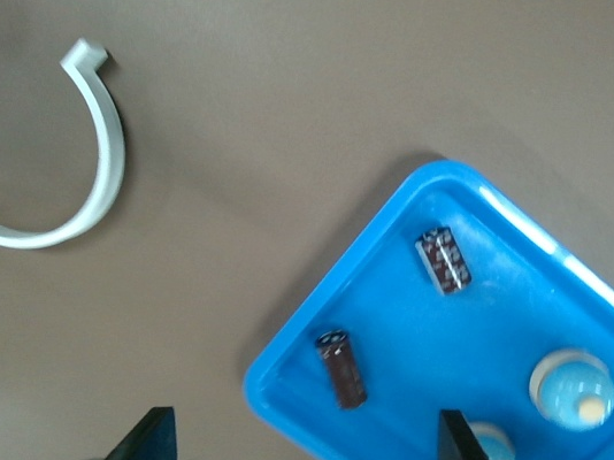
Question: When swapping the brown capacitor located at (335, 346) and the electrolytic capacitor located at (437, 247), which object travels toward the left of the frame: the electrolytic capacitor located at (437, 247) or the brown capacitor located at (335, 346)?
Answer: the electrolytic capacitor

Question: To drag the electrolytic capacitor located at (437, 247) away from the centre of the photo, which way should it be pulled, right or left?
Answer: right

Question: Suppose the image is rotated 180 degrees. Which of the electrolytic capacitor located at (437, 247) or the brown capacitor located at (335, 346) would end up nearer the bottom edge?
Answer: the electrolytic capacitor

